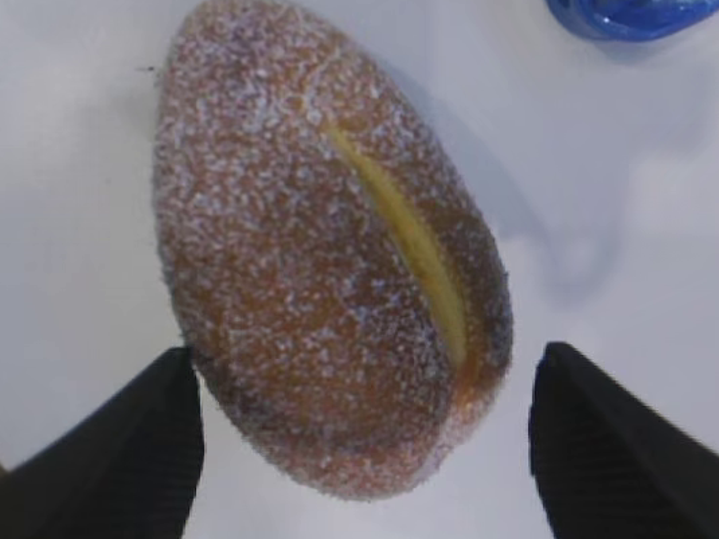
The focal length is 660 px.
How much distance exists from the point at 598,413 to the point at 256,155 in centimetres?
6.6

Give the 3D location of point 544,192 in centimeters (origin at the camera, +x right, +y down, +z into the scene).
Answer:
(4.9, -2.0, 17.2)

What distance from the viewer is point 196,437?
11.7 centimetres

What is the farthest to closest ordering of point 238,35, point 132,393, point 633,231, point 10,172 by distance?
1. point 633,231
2. point 10,172
3. point 238,35
4. point 132,393

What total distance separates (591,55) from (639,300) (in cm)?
7.0

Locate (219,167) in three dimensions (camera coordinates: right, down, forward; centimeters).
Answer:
(-2.3, -1.7, 11.0)

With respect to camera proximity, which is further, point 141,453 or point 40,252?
point 40,252

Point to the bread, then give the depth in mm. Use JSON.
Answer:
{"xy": [328, 243], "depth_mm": 110}

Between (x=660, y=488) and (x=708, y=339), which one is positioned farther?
(x=708, y=339)

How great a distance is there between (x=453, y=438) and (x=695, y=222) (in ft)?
0.310

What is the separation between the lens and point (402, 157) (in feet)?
0.378

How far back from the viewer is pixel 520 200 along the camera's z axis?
172 mm

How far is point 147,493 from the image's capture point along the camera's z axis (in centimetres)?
9.5

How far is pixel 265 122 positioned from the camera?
4.45 inches

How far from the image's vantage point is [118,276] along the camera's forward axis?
6.57 inches

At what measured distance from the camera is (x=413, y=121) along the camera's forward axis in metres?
0.119

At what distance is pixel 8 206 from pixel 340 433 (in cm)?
9.8

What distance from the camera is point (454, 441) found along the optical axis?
144 millimetres
